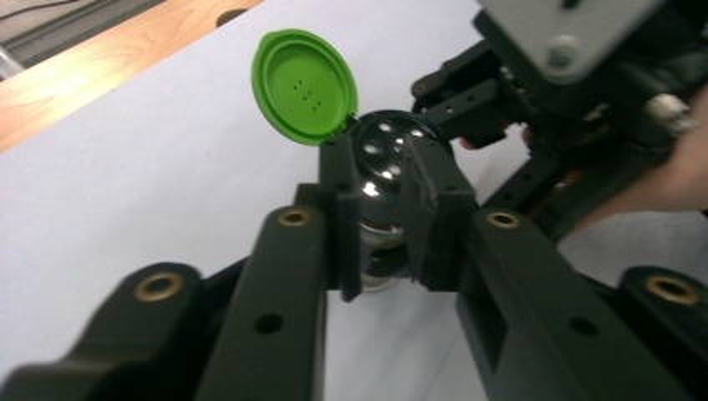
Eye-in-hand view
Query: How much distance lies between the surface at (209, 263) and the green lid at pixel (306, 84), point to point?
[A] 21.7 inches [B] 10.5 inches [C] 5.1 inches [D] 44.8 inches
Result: [C] 5.1 inches
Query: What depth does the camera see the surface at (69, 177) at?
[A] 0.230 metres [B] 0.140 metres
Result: [A] 0.230 metres
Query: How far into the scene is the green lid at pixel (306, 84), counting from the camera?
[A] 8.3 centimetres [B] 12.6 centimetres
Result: [B] 12.6 centimetres
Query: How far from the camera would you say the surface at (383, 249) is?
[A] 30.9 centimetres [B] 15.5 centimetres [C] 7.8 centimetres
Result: [B] 15.5 centimetres
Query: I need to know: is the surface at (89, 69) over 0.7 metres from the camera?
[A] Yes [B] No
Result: [B] No
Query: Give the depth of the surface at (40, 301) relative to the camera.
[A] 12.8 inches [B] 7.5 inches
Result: [B] 7.5 inches
